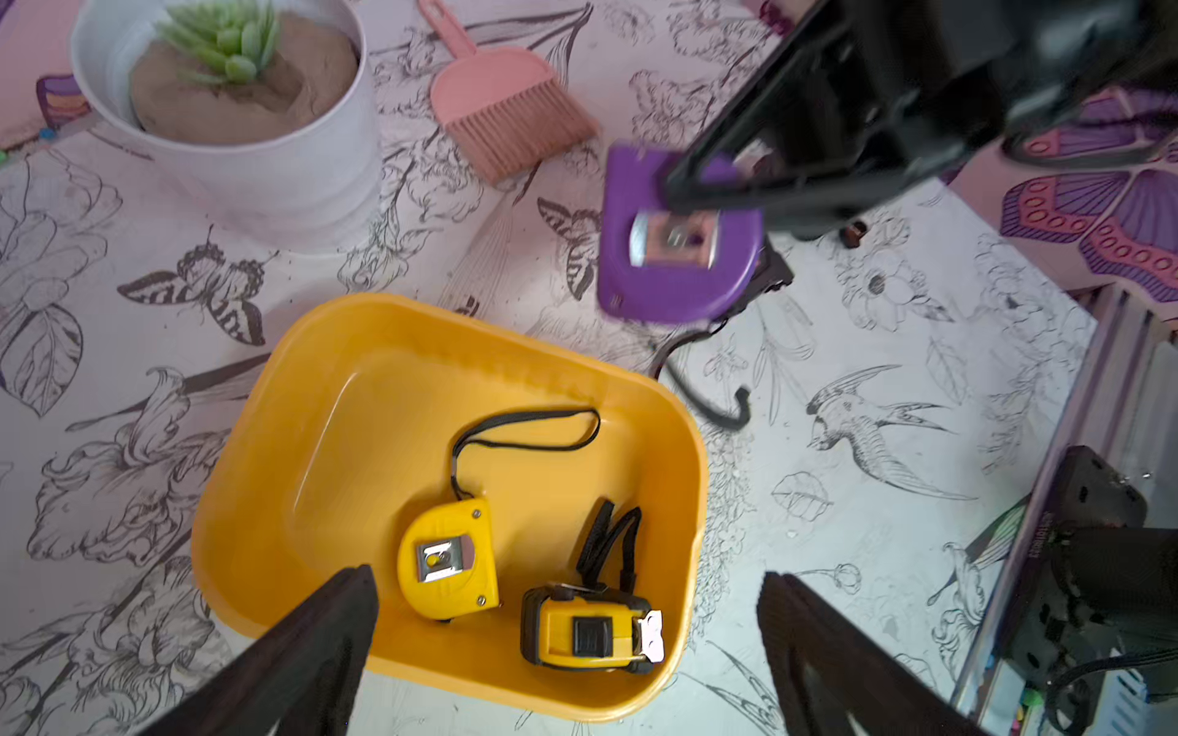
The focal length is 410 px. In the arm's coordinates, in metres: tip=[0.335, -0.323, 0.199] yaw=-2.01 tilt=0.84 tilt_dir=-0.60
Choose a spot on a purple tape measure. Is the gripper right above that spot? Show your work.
Purple tape measure: at (676, 289)
Going straight down, the gripper lands at: (524, 550)
Gap right in the picture: about 0.048 m
Gap up in the picture: about 0.098 m
Picture right, in the arm's axes = (cos(yaw), sin(yaw)) = (cos(-2.01), sin(-2.01)) = (-0.425, -0.905)
Picture up, in the arm's axes = (-sin(yaw), cos(yaw)) = (0.905, -0.425)
Move = gap right * picture right + gap up * picture up = 0.048 * (-0.425, -0.905) + 0.098 * (0.905, -0.425) = (0.068, -0.085) m
Target = tip + move = (0.335, -0.323) + (0.068, -0.085) = (0.403, -0.408) m
Distance to move = sqrt(0.068^2 + (-0.085)^2) = 0.109 m
Lined up (within 0.02 m)? 0.109 >= 0.02, so no
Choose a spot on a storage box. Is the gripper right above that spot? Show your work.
Storage box: at (305, 394)
Going straight down, the gripper lands at: (524, 550)
Gap right in the picture: about -0.132 m
Gap up in the picture: about 0.082 m
Picture right, in the arm's axes = (cos(yaw), sin(yaw)) = (cos(-2.01), sin(-2.01)) = (-0.425, -0.905)
Picture up, in the arm's axes = (-sin(yaw), cos(yaw)) = (0.905, -0.425)
Move = gap right * picture right + gap up * picture up = -0.132 * (-0.425, -0.905) + 0.082 * (0.905, -0.425) = (0.130, 0.085) m
Target = tip + move = (0.335, -0.323) + (0.130, 0.085) = (0.465, -0.238) m
Distance to move = sqrt(0.130^2 + 0.085^2) = 0.155 m
Lined up (within 0.02 m)? 0.155 >= 0.02, so no
